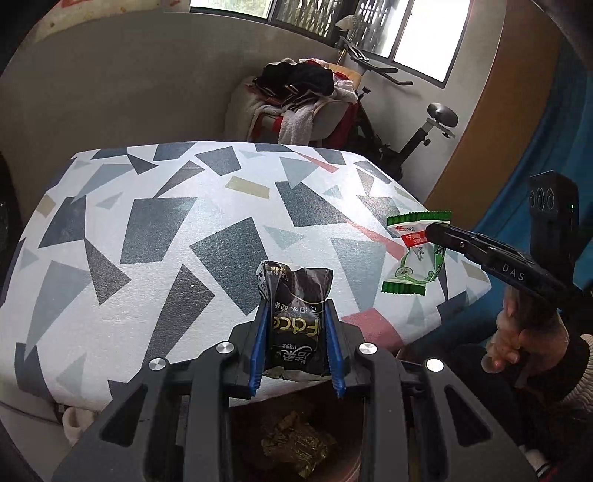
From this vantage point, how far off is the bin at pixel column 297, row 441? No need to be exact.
It's about 32 centimeters away.
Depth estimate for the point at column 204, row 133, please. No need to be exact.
Around 115 centimeters.
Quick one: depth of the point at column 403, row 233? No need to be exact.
Estimated at 19 centimeters.
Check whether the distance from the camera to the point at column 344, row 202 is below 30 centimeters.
no
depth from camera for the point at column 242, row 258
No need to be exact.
Somewhere near 30 centimeters.
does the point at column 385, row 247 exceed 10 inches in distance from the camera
yes
